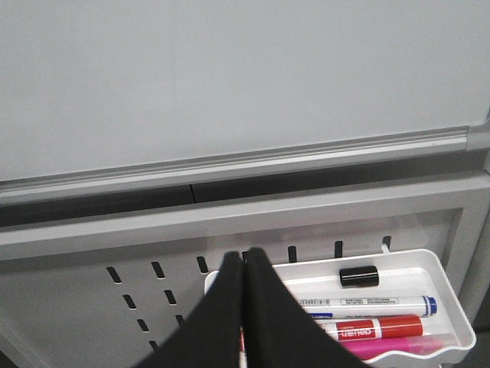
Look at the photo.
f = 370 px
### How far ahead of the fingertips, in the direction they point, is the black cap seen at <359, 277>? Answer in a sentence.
The approach-axis offset between the TCP and the black cap seen at <359, 277> is 6.7 in.

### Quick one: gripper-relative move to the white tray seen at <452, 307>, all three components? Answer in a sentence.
Expressed in the hand's own frame, the displacement to the white tray seen at <452, 307> is 6.1 in right, 4.8 in down and 5.1 in forward.

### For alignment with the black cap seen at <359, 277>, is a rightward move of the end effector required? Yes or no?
Yes.

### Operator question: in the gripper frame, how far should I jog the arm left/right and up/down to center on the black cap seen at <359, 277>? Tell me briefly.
You'd move 3.8 in right and 4.8 in down.

